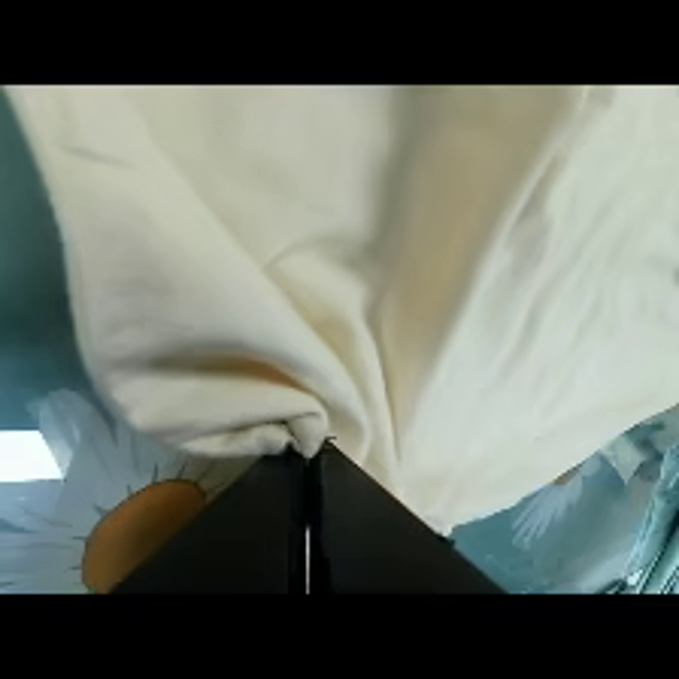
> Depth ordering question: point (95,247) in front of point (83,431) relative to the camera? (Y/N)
Y
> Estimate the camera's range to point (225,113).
Estimated at 150 millimeters.
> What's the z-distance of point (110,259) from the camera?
It's about 141 millimeters away.
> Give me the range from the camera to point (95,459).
It's roughly 171 millimeters from the lens.
